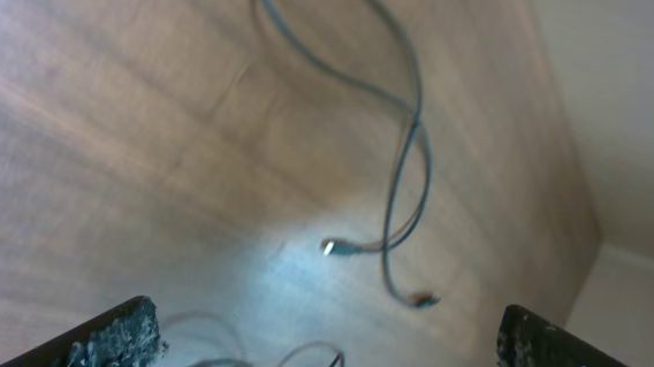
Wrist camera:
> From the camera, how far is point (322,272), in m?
Approximately 0.327 m.
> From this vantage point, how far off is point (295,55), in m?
Looks like 0.263 m.
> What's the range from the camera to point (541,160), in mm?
The depth is 549 mm.
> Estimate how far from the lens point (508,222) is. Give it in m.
That's 0.527 m.
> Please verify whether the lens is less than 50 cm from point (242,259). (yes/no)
Yes
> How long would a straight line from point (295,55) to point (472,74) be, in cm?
Best guess: 22.1 cm.
